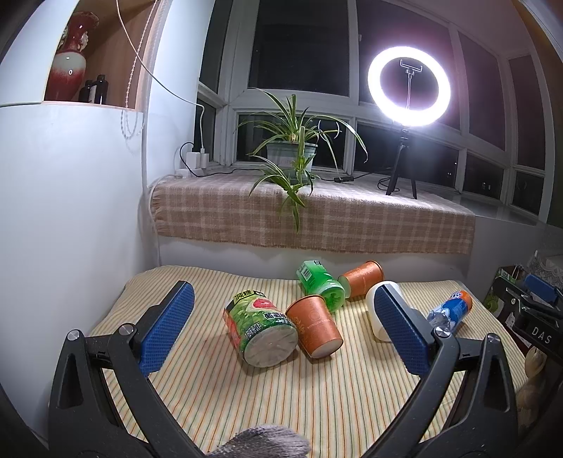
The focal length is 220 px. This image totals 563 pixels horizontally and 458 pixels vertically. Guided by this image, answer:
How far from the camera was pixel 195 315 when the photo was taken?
1.118 ft

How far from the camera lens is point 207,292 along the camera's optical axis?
409mm

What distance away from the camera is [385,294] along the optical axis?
0.302ft

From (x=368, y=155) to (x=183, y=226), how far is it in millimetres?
1082

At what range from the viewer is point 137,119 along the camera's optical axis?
0.398 meters

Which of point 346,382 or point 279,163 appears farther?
point 279,163

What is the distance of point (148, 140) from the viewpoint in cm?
45.6

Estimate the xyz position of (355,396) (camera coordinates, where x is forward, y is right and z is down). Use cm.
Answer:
(20.6, 9.8, 22.9)

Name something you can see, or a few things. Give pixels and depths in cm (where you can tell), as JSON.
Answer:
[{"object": "window ledge", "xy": [317, 218]}, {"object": "tripod", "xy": [408, 88], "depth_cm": 46.1}, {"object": "green clear cup", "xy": [318, 284]}, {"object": "potted plant", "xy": [292, 152]}, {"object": "white wall", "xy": [70, 211]}, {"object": "striped table", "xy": [282, 395], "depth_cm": 21.2}]

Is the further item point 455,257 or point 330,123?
point 330,123

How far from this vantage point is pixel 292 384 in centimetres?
23.0

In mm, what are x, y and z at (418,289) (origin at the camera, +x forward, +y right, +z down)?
(445, 341, 167)

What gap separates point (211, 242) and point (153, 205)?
0.183m

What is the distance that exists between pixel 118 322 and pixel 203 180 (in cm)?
42.1

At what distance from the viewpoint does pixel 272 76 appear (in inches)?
41.12

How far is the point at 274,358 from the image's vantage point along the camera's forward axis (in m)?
0.253

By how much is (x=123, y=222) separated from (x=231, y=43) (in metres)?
1.160

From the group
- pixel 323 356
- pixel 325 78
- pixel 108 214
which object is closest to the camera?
pixel 323 356
